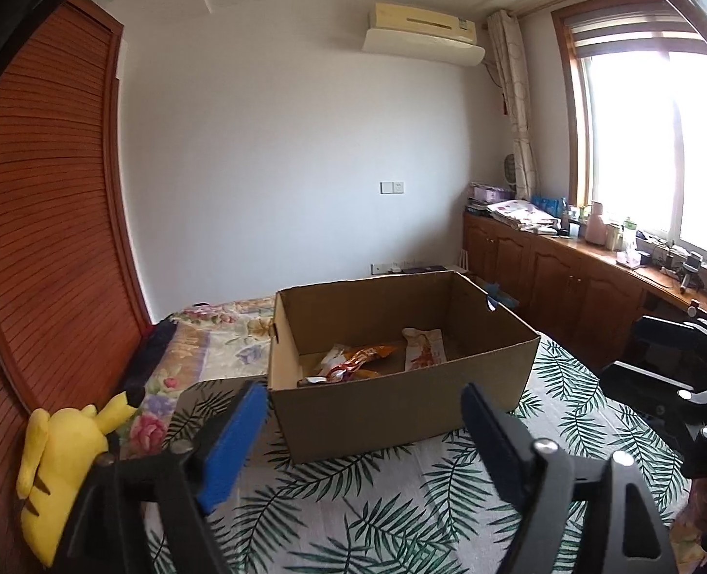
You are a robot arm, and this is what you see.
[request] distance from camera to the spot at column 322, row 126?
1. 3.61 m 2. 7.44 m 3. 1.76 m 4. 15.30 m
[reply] 3.
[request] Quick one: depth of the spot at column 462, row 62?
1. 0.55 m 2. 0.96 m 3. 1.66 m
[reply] 3.
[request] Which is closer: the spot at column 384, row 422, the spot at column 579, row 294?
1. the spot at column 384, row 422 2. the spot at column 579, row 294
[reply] 1.
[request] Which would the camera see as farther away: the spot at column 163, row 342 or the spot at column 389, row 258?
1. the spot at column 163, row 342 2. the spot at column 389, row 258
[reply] 2.
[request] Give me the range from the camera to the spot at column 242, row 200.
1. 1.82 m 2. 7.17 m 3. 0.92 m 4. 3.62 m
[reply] 1.
